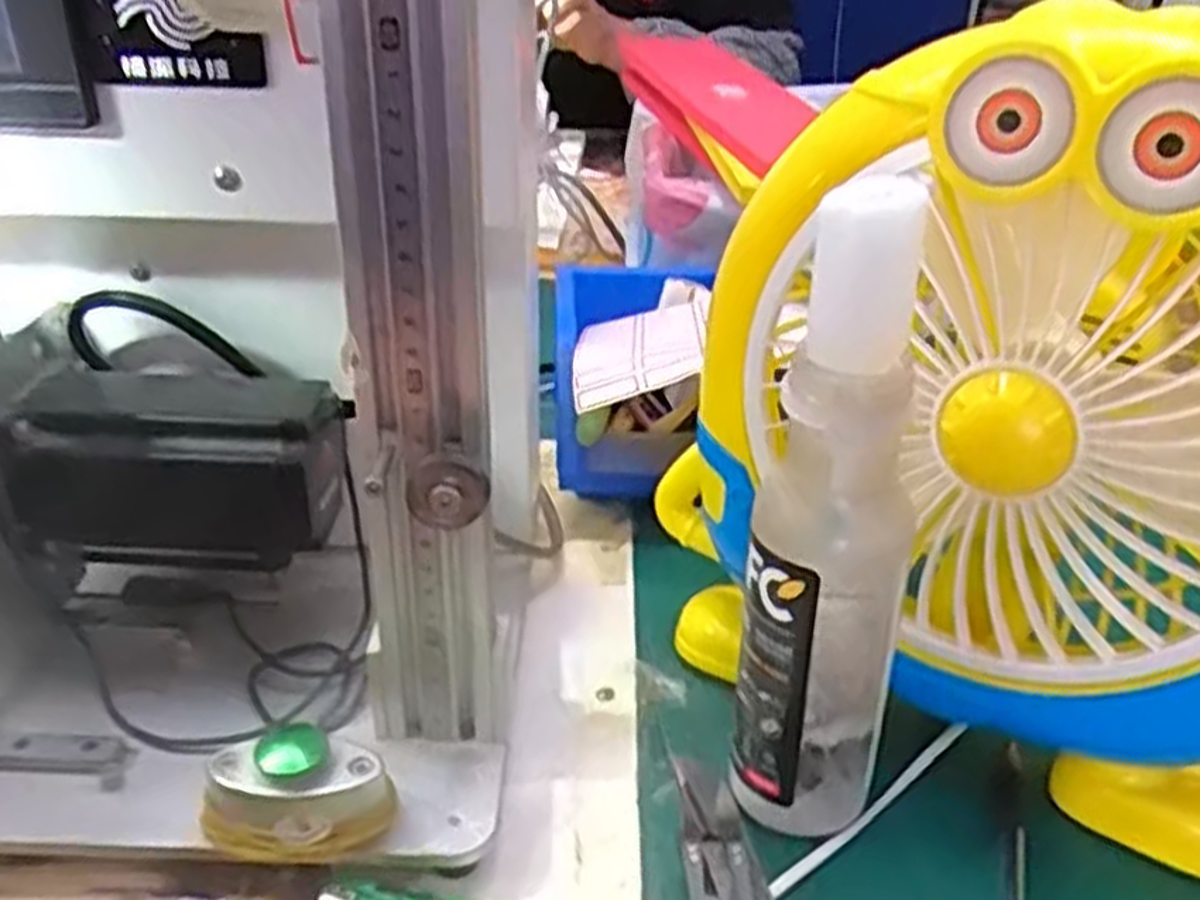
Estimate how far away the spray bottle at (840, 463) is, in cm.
35.2
